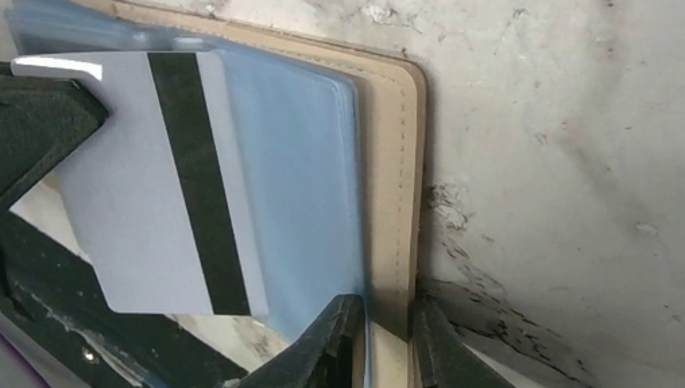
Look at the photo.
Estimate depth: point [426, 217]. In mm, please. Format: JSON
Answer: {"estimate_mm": 134}
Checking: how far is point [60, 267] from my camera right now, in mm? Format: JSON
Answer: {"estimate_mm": 319}
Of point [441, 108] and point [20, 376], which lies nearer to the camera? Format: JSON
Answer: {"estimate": "point [441, 108]"}
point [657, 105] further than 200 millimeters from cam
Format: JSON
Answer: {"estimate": false}
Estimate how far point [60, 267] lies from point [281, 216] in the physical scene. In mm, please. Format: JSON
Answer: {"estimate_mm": 206}
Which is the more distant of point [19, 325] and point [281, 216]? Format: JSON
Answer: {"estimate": "point [19, 325]"}
